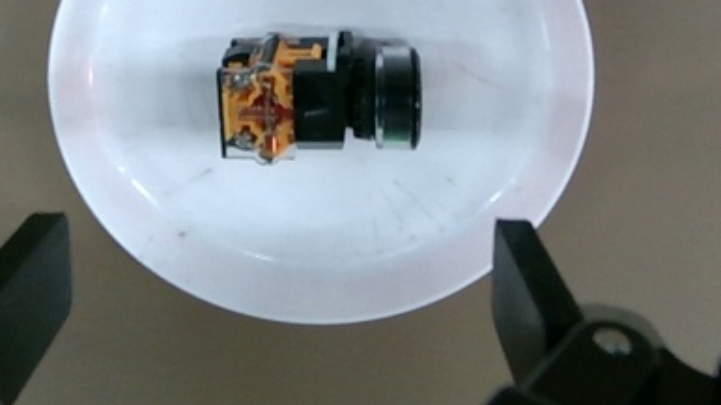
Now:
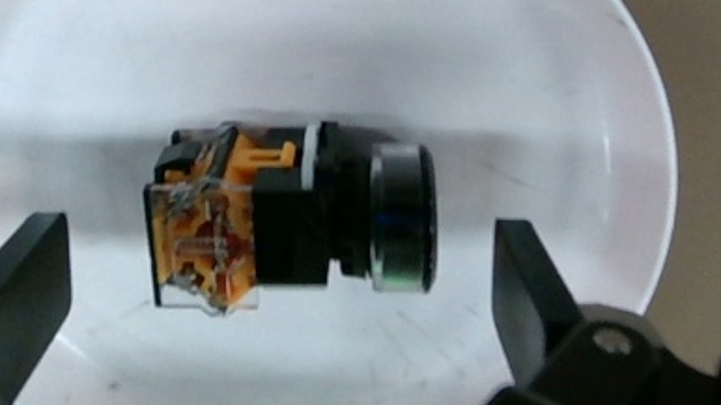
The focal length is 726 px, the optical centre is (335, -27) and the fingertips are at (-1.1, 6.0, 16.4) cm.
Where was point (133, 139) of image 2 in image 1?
[202, 45]
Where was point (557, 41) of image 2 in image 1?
out of view
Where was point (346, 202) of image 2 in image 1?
[358, 84]
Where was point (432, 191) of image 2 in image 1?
[418, 78]
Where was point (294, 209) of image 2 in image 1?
[321, 86]
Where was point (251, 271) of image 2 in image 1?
[290, 131]
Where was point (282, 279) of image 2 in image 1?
[313, 138]
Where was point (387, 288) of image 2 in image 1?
[386, 146]
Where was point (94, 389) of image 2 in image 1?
[169, 234]
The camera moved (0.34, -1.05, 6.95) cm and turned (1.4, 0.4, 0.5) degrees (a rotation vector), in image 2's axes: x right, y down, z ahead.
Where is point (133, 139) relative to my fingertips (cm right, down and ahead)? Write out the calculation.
In image 1: (202, 45)
Lens distortion: small
Without the rotation = (202, 45) rotated by (-1.4, -0.4, -0.5) degrees = (197, 64)
Shift in y = 64 - 139 = -75 px
Pixels from centre = 64 - (-27) = 91 px
Depth = (focal length · move down - pixels from centre · move ahead) / shift = (726 · (-1.05) - 91 · 6.95) / (-75) = (-762.3 - 632.45) / (-75) = -1394.75 / (-75) = 18.6 cm
Right of the camera = (x - centre x) · depth / focal length = (133 - 335) · 18.6 / 726 = -5.2 cm
Down from the camera = (y - centre y) · depth / focal length = (139 - (-27)) · 18.6 / 726 = 4.3 cm
Offset = (right, down, depth) - fingertips = (-5.2, 4.3, 18.6) - (-1.1, 6.0, 16.4) = (-4.1, -1.7, 2.2) cm
Would the fingertips close on that exact spot? no
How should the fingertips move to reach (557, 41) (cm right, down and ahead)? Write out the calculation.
In image 1: out of view, so can't triangulate
Estimated depth ≈ 17.5 cm
Right of the camera = (x - centre x) · depth / focal length = (557 - 335) · 17.5 / 726 = 5.4 cm
Down from the camera = (y - centre y) · depth / focal length = (41 - (-27)) · 17.5 / 726 = 1.6 cm
Offset = (right, down, depth) - fingertips = (5.4, 1.6, 17.5) - (-1.1, 6.0, 16.4) = (6.5, -4.4, 1.1) cm
Would the fingertips close on that exact spot? no
